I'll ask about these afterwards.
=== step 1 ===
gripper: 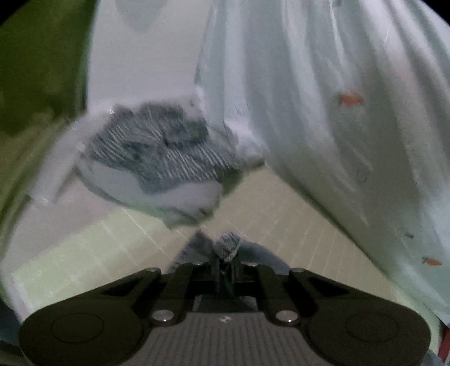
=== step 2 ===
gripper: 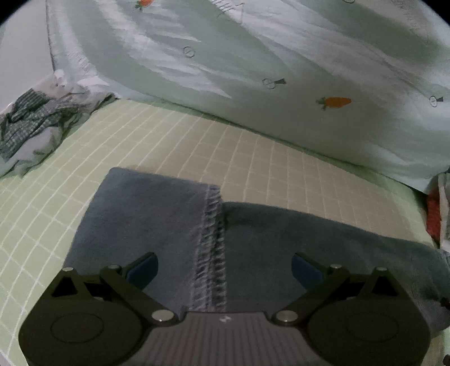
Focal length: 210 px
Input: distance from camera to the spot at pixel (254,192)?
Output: 0.336m
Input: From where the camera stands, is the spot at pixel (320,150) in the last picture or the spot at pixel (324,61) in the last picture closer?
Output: the spot at pixel (324,61) in the last picture
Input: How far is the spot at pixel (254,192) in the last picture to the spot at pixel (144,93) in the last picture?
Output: 0.419m
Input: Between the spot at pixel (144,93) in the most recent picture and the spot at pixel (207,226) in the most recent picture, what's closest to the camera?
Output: the spot at pixel (207,226) in the most recent picture
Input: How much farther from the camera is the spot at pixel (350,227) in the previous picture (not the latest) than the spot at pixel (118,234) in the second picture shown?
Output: 0.273m
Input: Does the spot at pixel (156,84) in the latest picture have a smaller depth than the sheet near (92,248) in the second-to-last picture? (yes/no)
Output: no
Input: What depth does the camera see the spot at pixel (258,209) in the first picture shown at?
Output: 0.452m
